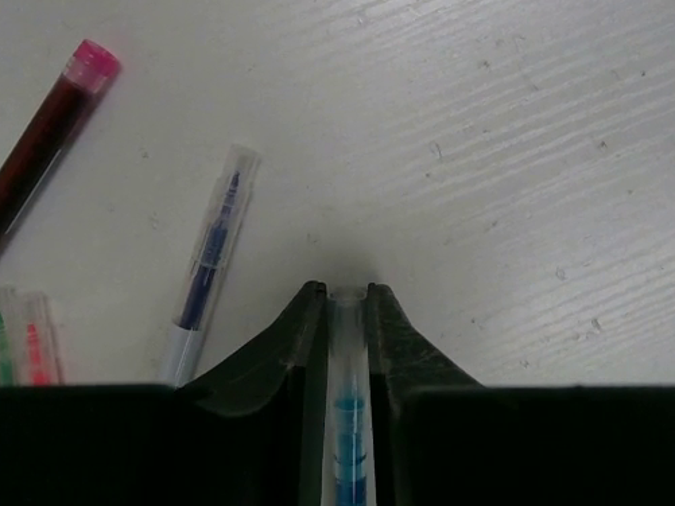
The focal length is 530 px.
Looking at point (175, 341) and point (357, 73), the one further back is point (175, 341).
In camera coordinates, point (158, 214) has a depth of 15.1 centimeters.
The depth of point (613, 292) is 14.5 centimeters.
